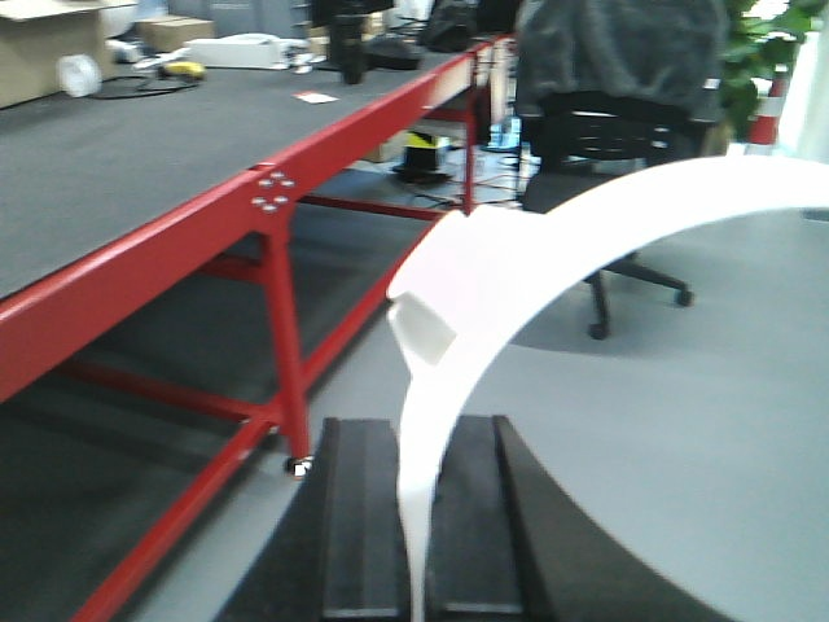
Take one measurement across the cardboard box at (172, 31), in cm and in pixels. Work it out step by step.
Actual size ~ 24.7 cm
Edges: (141, 38), (212, 24)
Size in the image = sqrt((212 - 141)**2 + (38 - 24)**2) = 72 px
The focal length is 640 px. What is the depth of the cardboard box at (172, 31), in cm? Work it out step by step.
Depth = focal length * actual size / size in the image = 640 * 24.7 / 72 = 219.6 cm
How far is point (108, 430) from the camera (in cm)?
173.4
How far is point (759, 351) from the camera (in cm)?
189.8
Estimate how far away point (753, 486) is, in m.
1.465
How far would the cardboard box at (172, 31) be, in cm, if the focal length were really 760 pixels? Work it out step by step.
Depth = focal length * actual size / size in the image = 760 * 24.7 / 72 = 260.7 cm
